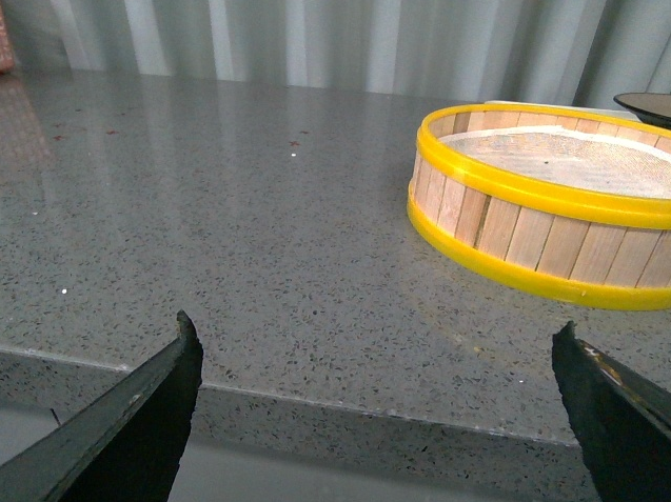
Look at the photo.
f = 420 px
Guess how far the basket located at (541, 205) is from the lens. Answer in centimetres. 22.1 centimetres
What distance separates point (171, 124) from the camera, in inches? 20.6 inches
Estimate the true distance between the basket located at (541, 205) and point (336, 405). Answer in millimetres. 148 millimetres
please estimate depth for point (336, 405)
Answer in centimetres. 17.3 centimetres
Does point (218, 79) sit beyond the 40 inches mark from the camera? No
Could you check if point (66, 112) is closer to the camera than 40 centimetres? No
